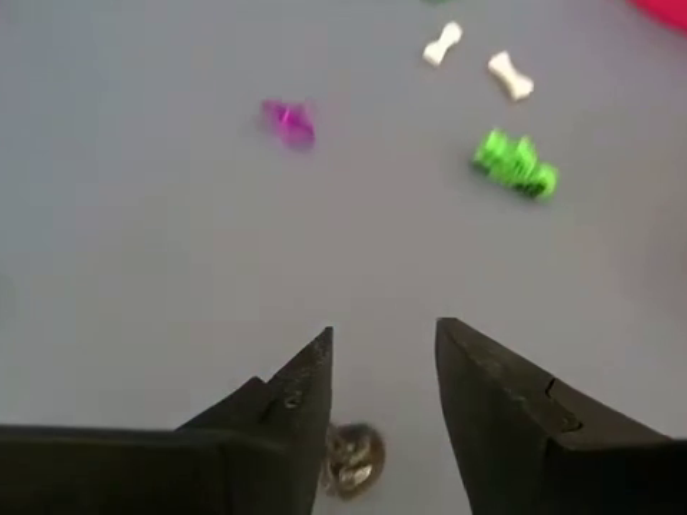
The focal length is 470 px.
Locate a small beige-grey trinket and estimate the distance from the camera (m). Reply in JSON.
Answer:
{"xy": [354, 461], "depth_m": 0.131}

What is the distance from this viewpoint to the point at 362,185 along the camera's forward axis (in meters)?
0.180

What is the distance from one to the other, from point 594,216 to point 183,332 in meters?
0.168

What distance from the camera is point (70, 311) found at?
0.452 ft

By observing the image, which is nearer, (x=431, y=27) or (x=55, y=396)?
(x=55, y=396)

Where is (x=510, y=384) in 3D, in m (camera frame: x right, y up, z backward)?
(0.026, -0.020, -0.073)

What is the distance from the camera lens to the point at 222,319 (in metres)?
0.146

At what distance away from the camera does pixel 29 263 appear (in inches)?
5.57

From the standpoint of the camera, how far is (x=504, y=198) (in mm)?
190

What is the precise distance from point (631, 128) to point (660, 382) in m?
0.126

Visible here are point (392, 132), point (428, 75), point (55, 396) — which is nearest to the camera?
point (55, 396)

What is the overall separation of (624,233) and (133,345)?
19.2 centimetres

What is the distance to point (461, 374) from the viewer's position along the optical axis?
8.8cm

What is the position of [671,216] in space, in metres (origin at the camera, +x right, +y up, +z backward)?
(0.143, 0.018, -0.203)

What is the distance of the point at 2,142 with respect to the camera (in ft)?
0.521

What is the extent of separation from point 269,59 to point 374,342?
0.131m

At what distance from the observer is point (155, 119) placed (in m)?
0.176

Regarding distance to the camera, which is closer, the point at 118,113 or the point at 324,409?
the point at 324,409
